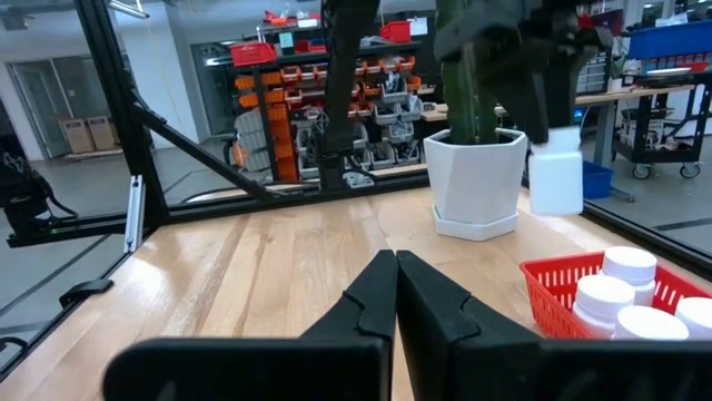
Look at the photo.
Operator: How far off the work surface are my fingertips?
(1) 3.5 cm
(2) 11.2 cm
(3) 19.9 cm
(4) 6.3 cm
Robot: (3)
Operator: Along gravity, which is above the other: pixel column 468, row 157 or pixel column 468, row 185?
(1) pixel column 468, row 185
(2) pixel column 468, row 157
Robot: (2)
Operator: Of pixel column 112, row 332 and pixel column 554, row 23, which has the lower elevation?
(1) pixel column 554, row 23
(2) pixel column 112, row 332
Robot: (2)
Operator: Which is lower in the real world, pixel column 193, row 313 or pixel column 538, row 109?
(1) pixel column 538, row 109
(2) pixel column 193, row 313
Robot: (2)
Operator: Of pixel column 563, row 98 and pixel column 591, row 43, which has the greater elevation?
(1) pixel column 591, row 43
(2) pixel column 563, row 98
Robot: (1)
